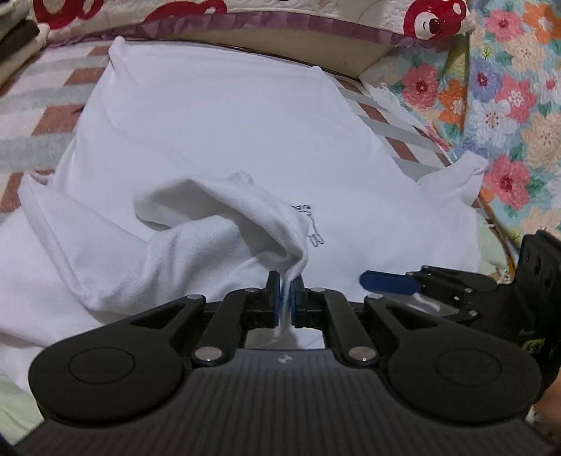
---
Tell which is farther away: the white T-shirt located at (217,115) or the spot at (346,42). The spot at (346,42)
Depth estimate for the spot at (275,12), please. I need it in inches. 18.7 inches
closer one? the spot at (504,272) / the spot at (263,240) The spot at (263,240)
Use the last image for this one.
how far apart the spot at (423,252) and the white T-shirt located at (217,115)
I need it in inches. 12.1 inches
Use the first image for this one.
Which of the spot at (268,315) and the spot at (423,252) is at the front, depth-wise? The spot at (268,315)
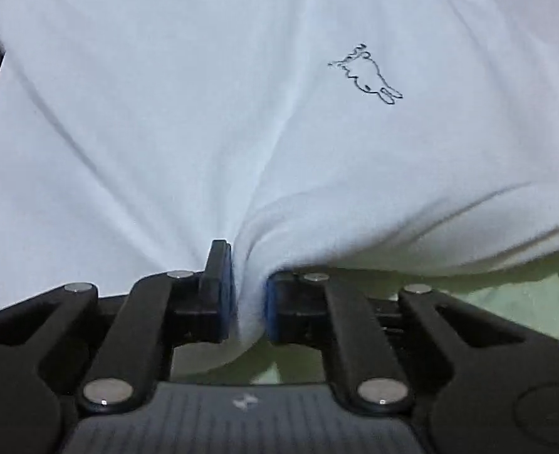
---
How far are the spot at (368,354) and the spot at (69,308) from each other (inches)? 2.2 inches
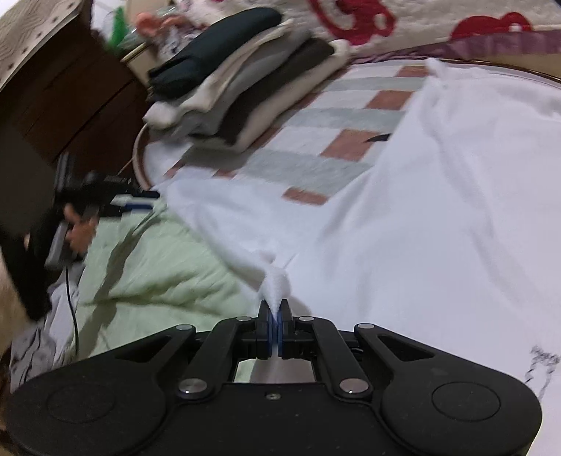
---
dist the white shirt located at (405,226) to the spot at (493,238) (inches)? 3.2 inches
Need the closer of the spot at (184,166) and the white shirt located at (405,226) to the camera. The white shirt located at (405,226)
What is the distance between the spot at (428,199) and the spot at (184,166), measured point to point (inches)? 21.0 inches
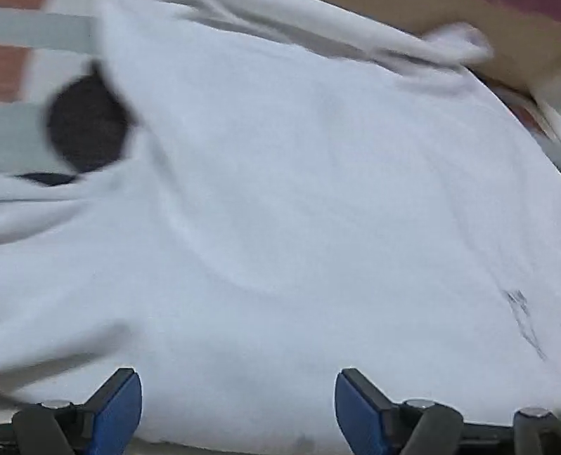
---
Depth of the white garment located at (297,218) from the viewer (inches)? 11.9 inches
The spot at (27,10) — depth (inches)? 14.5 inches
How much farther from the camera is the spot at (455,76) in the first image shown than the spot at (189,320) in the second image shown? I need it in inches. 21.5 inches
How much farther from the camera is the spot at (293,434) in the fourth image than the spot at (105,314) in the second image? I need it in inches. 4.4 inches
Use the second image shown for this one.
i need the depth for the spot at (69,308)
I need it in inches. 3.3 inches
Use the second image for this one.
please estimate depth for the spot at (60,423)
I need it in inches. 2.1 inches
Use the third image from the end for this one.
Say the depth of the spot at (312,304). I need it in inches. 4.0 inches
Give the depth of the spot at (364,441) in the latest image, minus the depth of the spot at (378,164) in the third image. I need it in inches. -6.9 inches
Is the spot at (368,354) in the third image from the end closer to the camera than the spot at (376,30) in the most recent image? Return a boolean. True
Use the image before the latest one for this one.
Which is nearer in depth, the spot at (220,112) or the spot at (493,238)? The spot at (493,238)
